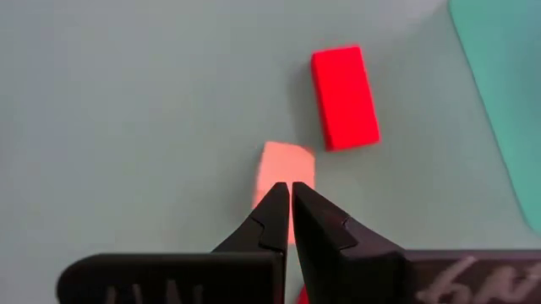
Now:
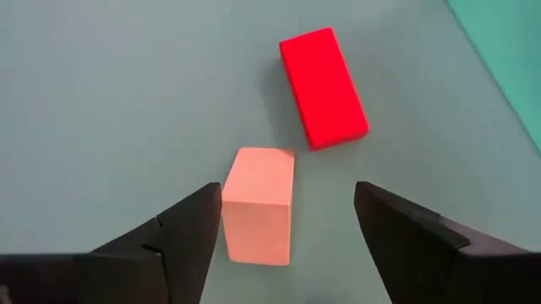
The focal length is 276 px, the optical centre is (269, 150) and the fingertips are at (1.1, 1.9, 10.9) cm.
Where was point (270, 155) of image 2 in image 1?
[294, 151]
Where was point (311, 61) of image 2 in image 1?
[339, 74]
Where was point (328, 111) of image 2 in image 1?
[348, 119]
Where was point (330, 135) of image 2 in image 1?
[348, 141]
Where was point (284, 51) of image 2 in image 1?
[316, 62]
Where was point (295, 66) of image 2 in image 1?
[325, 77]
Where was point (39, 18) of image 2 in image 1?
out of view
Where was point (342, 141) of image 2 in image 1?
[357, 146]
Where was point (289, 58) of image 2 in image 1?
[320, 70]
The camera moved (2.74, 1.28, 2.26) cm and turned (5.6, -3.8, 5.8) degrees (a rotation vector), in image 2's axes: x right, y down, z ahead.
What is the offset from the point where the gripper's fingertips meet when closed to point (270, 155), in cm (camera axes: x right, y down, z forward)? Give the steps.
Match in image 1: (294, 151)
Lens distortion: small
Without the rotation = (294, 151) rotated by (-5.6, 3.8, -5.8) degrees = (314, 175)
Shift in x = 314 - 270 = 44 px
Pixels from centre = 314 - 269 = 45 px
Depth = (focal length * move right - pixels from centre * move ahead) / shift = (276 * 2.74 - 45 * 2.26) / 44 = (756.24 - 101.7) / 44 = 654.54 / 44 = 14.9 cm
Right of the camera = (x - centre x) * depth / focal length = (270 - 269) * 14.9 / 276 = 0.1 cm
Down from the camera = (y - centre y) * depth / focal length = (155 - 150) * 14.9 / 276 = 0.3 cm
Offset = (right, down, depth) - fingertips = (0.1, 0.3, 14.9) - (1.1, 1.9, 10.9) = (-1.0, -1.6, 4.0) cm
Between the fingers? no
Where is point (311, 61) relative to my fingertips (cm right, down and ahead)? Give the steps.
Match in image 1: (339, 74)
Lens distortion: small
Without the rotation = (339, 74) rotated by (-5.6, 3.8, -5.8) degrees = (350, 94)
Shift in x = 350 - 311 = 39 px
Pixels from centre = 350 - 269 = 81 px
Depth = (focal length * move right - pixels from centre * move ahead) / shift = (276 * 2.74 - 81 * 2.26) / 39 = (756.24 - 183.06) / 39 = 573.18 / 39 = 14.7 cm
Right of the camera = (x - centre x) * depth / focal length = (311 - 269) * 14.7 / 276 = 2.2 cm
Down from the camera = (y - centre y) * depth / focal length = (61 - 150) * 14.7 / 276 = -4.7 cm
Offset = (right, down, depth) - fingertips = (2.2, -4.7, 14.7) - (1.1, 1.9, 10.9) = (1.1, -6.6, 3.8) cm
Between the fingers? no
